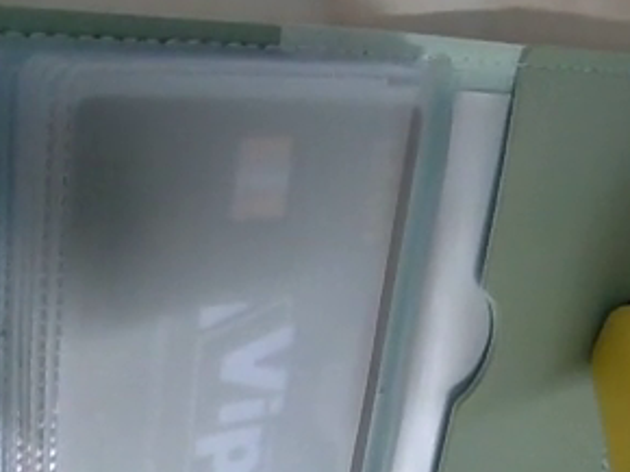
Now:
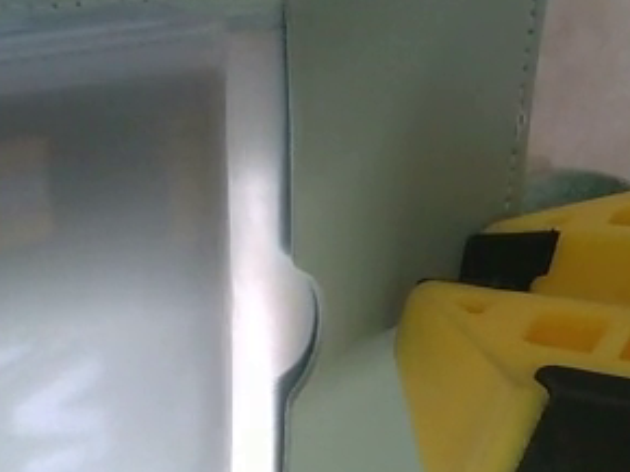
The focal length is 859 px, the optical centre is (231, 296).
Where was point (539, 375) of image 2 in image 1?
out of view
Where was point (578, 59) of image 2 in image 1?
out of view
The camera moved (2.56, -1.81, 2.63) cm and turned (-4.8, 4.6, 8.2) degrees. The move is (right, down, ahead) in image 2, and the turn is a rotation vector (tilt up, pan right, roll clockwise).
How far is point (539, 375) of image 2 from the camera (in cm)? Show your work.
Same point in image 1: out of view, so can't triangulate
Depth by eye ≈ 10.7 cm
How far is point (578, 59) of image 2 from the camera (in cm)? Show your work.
Same point in image 1: out of view, so can't triangulate
Depth by eye ≈ 16.4 cm
